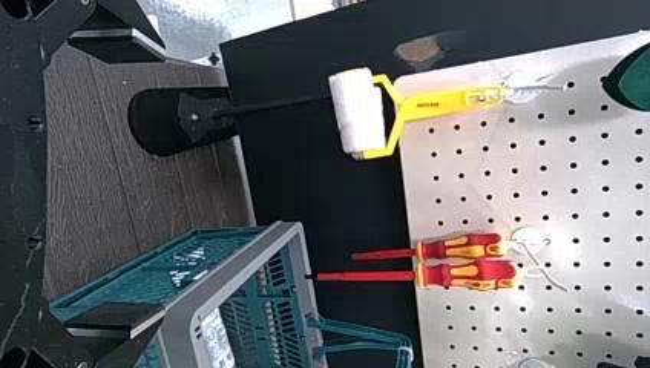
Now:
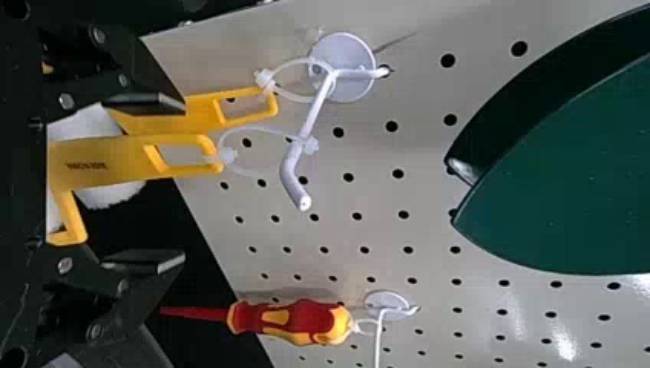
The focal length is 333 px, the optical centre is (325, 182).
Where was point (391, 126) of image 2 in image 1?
[541, 116]
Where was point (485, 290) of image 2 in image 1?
[597, 221]
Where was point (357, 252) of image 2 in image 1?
[511, 197]
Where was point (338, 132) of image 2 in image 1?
[511, 120]
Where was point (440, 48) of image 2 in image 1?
[568, 79]
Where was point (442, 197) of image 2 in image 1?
[567, 155]
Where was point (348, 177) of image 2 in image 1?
[513, 145]
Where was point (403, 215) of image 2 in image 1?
[543, 168]
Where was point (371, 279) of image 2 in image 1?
[518, 219]
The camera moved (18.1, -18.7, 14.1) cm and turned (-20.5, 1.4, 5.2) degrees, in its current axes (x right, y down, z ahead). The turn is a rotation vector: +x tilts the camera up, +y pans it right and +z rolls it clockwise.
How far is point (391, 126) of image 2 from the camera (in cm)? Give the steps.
Same point in image 1: (541, 116)
Lens distortion: small
Without the rotation = (541, 116) rotated by (20.5, -1.4, -5.2) degrees = (550, -45)
Shift in y = -45 − 126 = -171 px
Pixels from centre = -45 − 182 = -227 px
Depth = (focal length × move down − pixels from centre × move ahead) ÷ shift = (333 × (-18.7) − (-227) × 14.1) ÷ (-171) = (-6227.1 − (-3200.7)) ÷ (-171) = -3026.4 ÷ (-171) = 17.7 cm
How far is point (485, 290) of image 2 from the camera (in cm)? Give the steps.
Same point in image 1: (597, 221)
Lens distortion: small
Without the rotation = (597, 221) rotated by (20.5, -1.4, -5.2) degrees = (590, 75)
Shift in y = 75 − 290 = -215 px
Pixels from centre = 75 − 182 = -107 px
Depth = (focal length × move down − pixels from centre × move ahead) ÷ shift = (333 × (-18.7) − (-107) × 14.1) ÷ (-215) = (-6227.1 − (-1508.7)) ÷ (-215) = -4718.4 ÷ (-215) = 21.9 cm
